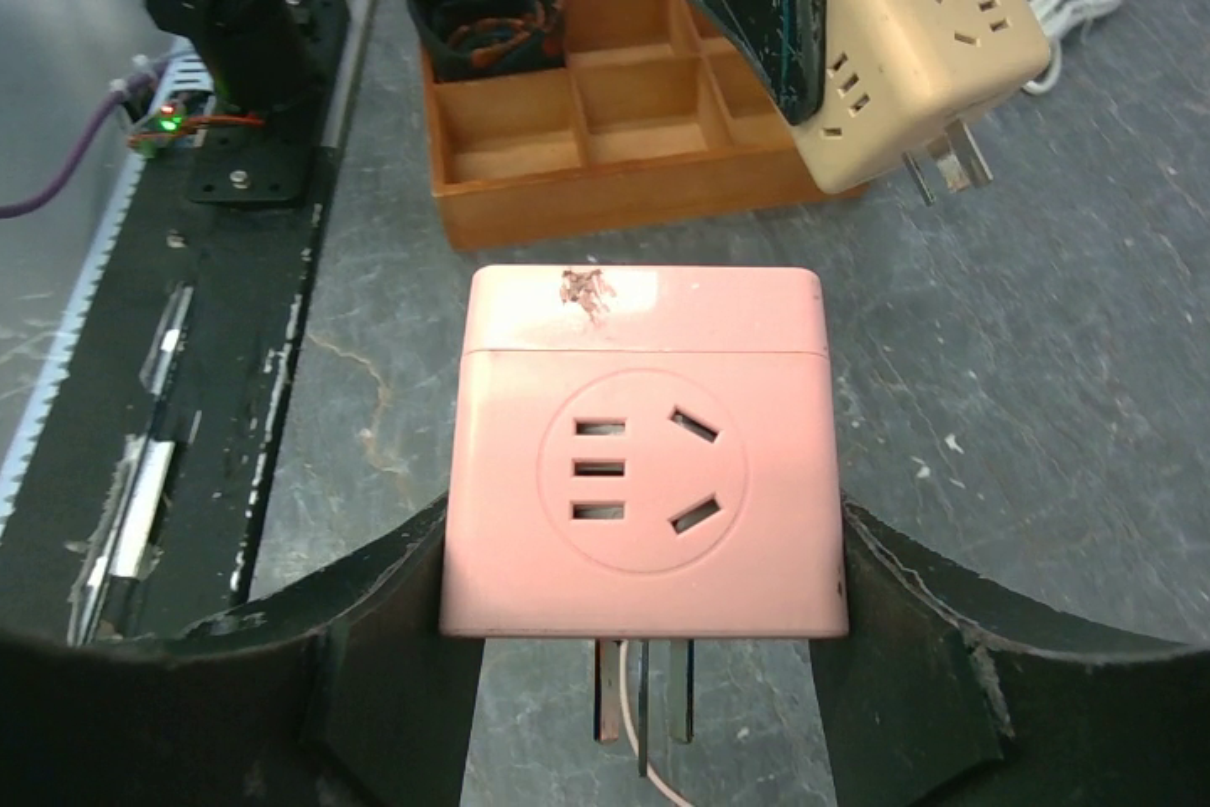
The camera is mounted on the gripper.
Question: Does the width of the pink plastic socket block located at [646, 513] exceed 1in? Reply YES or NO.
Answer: YES.

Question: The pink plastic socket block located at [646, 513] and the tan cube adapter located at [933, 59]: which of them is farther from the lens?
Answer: The tan cube adapter.

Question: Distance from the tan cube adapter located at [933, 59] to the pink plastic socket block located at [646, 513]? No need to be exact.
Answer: 0.15m.

